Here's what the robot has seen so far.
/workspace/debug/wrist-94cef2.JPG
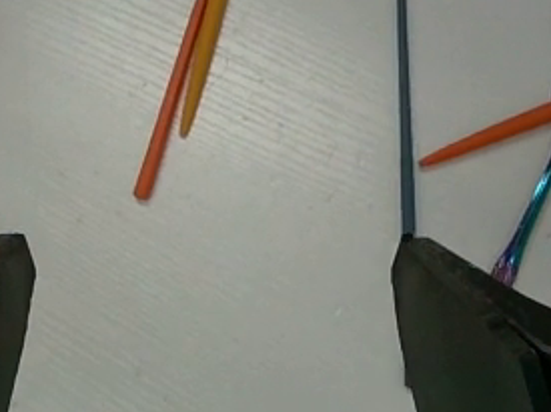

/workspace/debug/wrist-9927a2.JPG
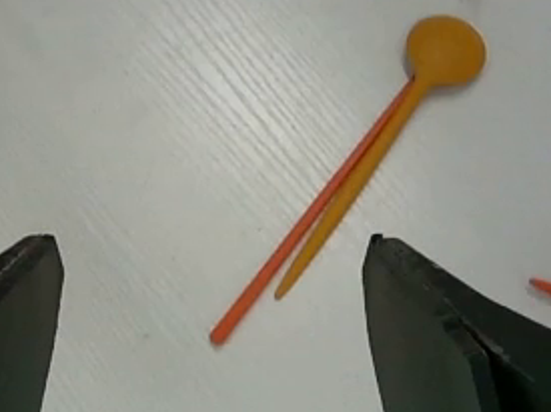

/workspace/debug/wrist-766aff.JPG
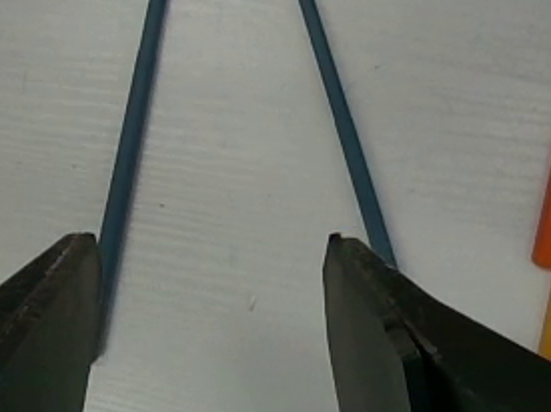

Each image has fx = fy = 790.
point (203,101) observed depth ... 24.9 cm
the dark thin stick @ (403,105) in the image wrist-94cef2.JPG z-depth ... 37.2 cm
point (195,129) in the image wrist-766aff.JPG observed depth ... 25.0 cm
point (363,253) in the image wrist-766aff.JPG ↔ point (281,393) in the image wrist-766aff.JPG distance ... 13.4 cm
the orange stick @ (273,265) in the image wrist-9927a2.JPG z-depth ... 38.1 cm
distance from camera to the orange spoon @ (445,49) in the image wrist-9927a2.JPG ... 41.0 cm
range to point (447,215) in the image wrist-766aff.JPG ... 24.5 cm
